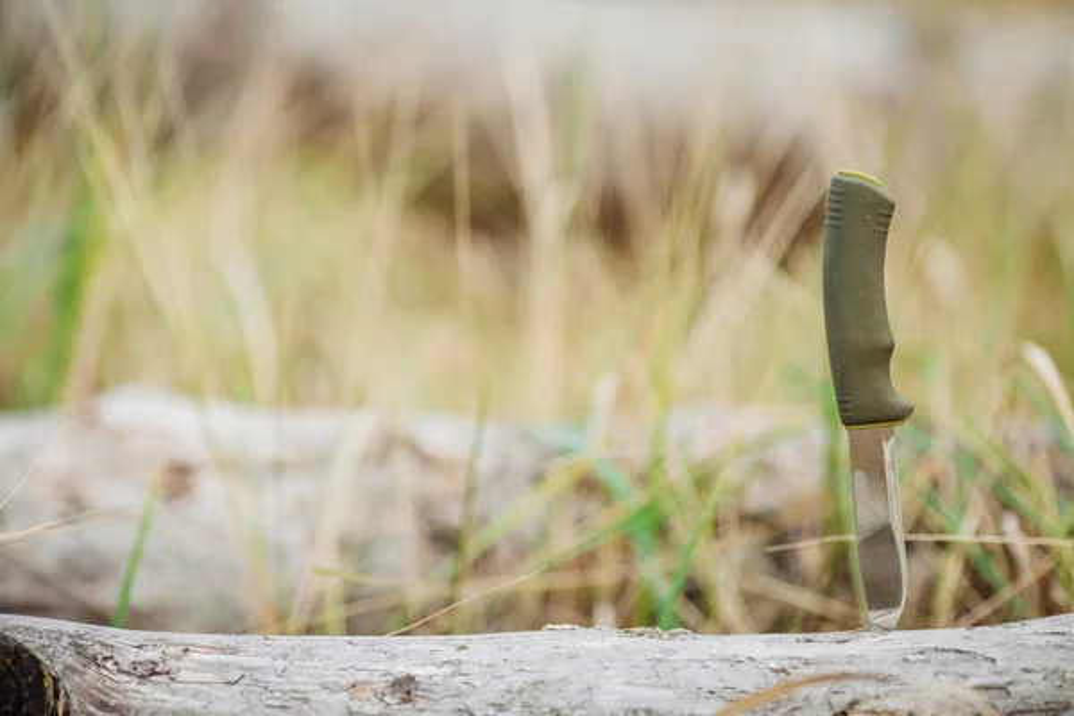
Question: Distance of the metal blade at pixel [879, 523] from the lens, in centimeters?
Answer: 73.4 cm from the camera.

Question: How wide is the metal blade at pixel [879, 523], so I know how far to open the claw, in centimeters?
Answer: Around 2.0 cm, I'd say.

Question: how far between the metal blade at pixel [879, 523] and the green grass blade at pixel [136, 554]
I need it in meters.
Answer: approx 0.379 m

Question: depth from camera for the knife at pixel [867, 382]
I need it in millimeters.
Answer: I'd say 711 mm.

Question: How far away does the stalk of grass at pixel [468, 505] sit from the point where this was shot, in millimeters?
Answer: It's 900 mm away.

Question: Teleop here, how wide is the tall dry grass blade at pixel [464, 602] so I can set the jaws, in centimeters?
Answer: My estimate is 0.2 cm.

